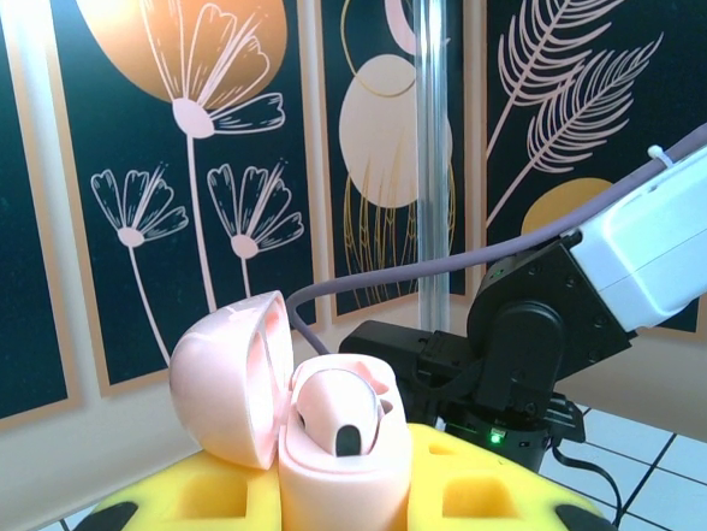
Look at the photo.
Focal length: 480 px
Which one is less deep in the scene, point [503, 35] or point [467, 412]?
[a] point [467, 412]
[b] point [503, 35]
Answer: a
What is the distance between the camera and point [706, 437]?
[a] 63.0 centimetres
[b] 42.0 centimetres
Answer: a
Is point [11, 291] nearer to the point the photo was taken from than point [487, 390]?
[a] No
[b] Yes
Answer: a
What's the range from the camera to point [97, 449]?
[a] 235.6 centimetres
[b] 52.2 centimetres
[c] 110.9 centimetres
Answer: b
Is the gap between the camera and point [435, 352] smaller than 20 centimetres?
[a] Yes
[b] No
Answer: b
